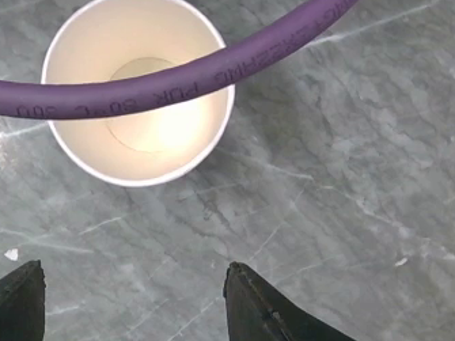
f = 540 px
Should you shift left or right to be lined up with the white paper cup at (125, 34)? Left.
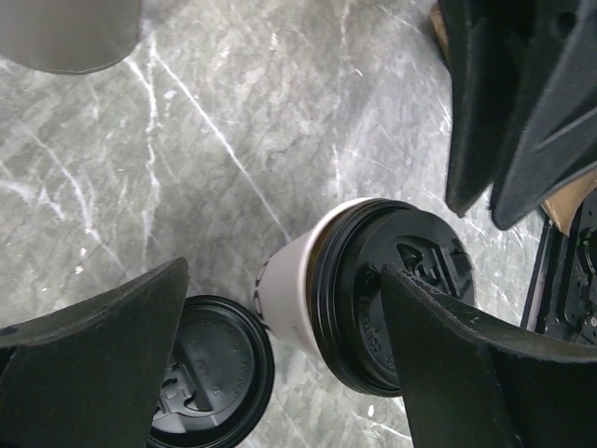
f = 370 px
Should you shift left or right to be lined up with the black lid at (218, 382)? Left.
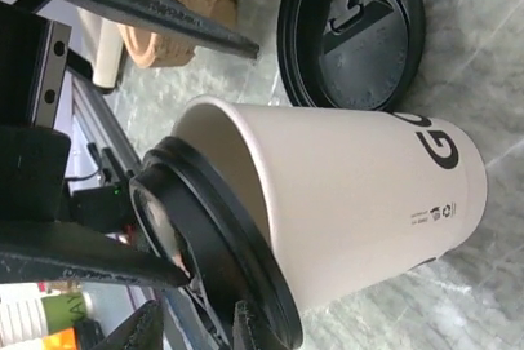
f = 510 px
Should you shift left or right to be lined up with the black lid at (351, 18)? Right.
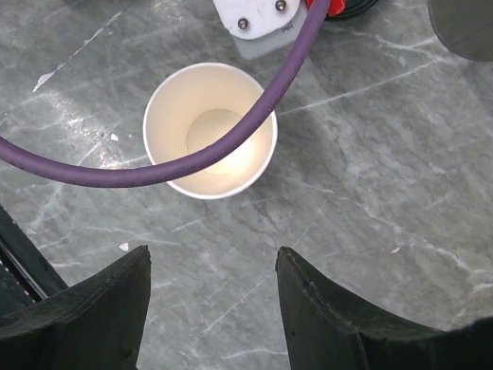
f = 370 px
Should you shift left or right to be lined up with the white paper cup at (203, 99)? Left.
